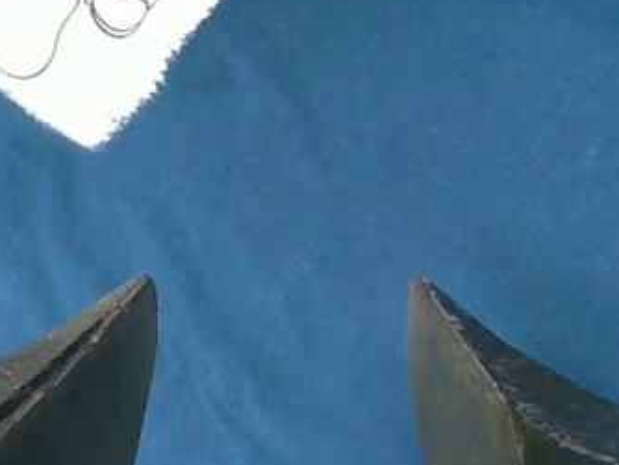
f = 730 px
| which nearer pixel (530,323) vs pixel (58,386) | pixel (58,386) |
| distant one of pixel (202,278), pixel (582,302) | pixel (202,278) |
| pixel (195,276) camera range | 27 centimeters |
